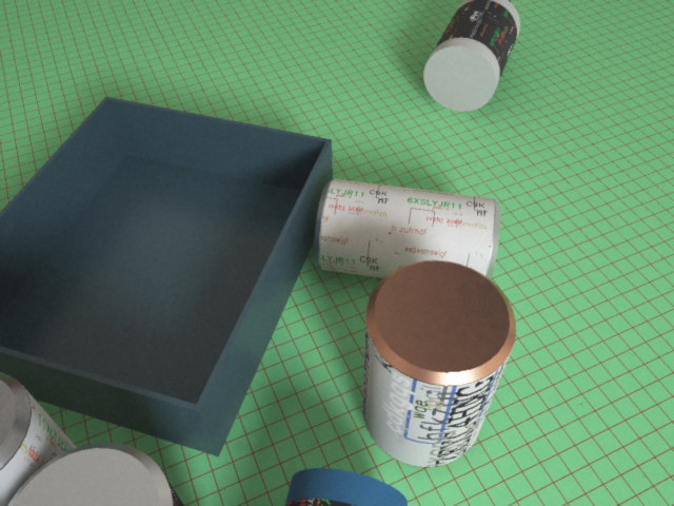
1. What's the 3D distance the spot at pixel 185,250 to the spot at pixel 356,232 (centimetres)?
14.3 cm
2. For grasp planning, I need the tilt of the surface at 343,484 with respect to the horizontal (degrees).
2 degrees
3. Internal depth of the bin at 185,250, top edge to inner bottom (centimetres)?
5.9 cm
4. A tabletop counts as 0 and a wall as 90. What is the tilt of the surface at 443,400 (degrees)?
90 degrees
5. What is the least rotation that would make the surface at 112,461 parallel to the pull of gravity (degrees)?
90 degrees
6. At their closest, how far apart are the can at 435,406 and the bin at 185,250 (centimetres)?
7.3 cm
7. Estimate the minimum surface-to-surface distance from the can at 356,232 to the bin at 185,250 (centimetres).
0.8 cm
